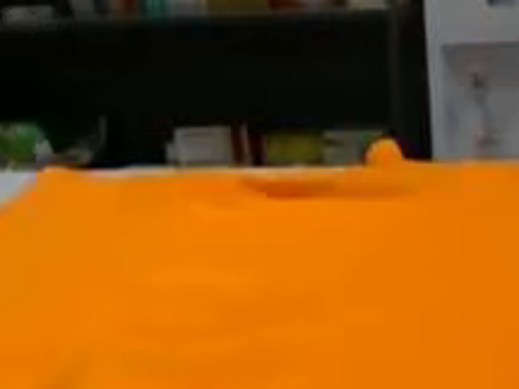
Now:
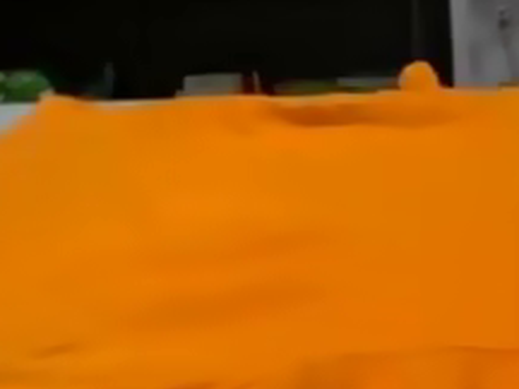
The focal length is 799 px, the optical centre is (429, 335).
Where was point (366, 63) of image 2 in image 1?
[350, 115]
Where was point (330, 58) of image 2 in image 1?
[315, 112]
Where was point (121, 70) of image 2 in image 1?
[114, 123]
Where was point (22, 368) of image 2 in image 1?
out of view
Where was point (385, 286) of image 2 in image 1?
[338, 354]
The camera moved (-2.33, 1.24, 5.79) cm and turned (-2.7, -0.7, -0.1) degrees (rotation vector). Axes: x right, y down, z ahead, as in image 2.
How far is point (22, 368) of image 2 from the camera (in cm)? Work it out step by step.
Same point in image 1: out of view, so can't triangulate
Depth by eye ≈ 32.4 cm
